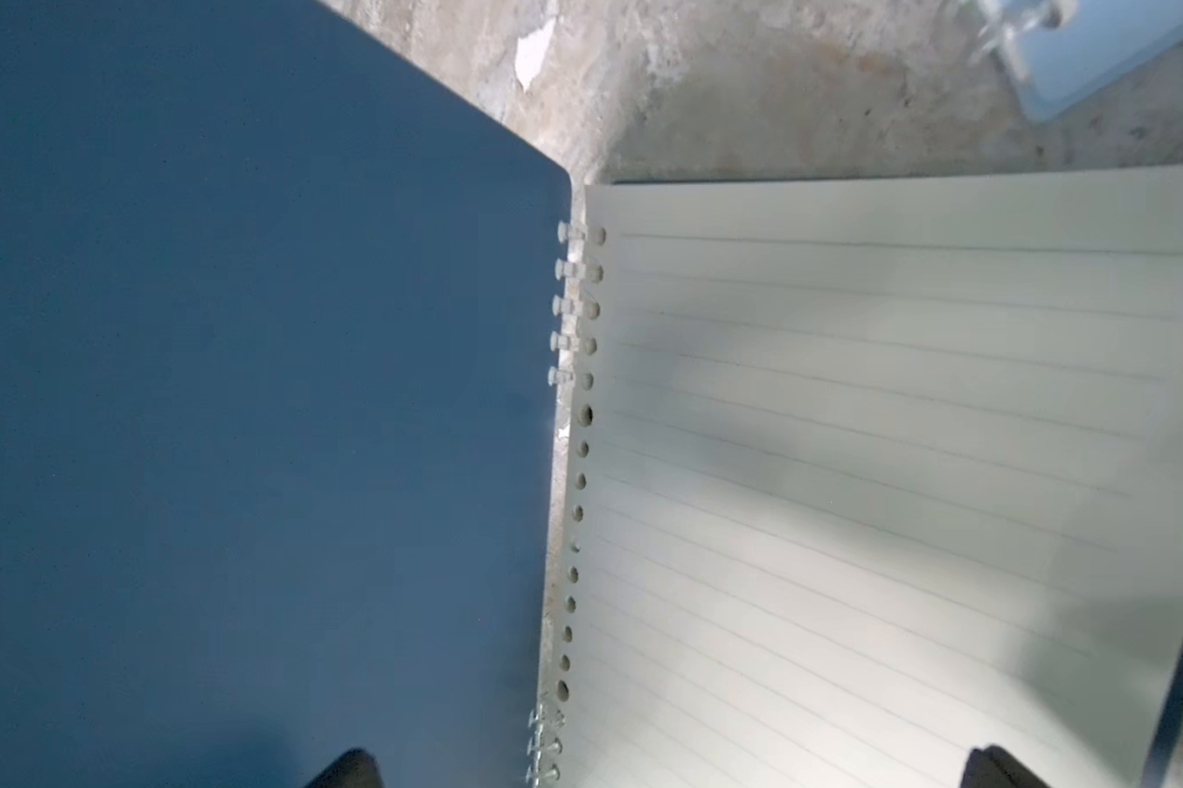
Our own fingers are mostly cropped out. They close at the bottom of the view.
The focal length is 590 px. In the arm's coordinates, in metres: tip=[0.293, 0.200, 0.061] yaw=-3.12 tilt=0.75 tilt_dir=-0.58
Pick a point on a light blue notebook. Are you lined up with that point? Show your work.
Light blue notebook: at (1082, 5)
Going straight down, the gripper lands at: (807, 663)
Error right in the image: about 0.048 m
Error up in the image: about 0.123 m
Image right, in the arm's axes = (cos(yaw), sin(yaw)) = (cos(-3.12), sin(-3.12)) = (-1.000, -0.022)
Image up, in the arm's axes = (-sin(yaw), cos(yaw)) = (0.022, -1.000)
Move = error right * image right + error up * image up = 0.048 * (-1.000, -0.022) + 0.123 * (0.022, -1.000) = (-0.045, -0.124) m
Goal = tip + move = (0.293, 0.200) + (-0.045, -0.124) = (0.248, 0.076) m
Length of the move = sqrt((-0.045)^2 + (-0.124)^2) = 0.132 m
Lined up (within 0.02 m)? 0.132 >= 0.02, so no
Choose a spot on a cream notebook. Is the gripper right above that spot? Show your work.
Cream notebook: at (920, 396)
Going straight down, the gripper lands at: (807, 663)
Error right in the image: about 0.023 m
Error up in the image: about 0.061 m
Image right, in the arm's axes = (cos(yaw), sin(yaw)) = (cos(-3.12), sin(-3.12)) = (-1.000, -0.022)
Image up, in the arm's axes = (-sin(yaw), cos(yaw)) = (0.022, -1.000)
Move = error right * image right + error up * image up = 0.023 * (-1.000, -0.022) + 0.061 * (0.022, -1.000) = (-0.022, -0.062) m
Goal = tip + move = (0.293, 0.200) + (-0.022, -0.062) = (0.271, 0.138) m
Length of the move = sqrt((-0.022)^2 + (-0.062)^2) = 0.066 m
Lined up (within 0.02 m)? 0.066 >= 0.02, so no
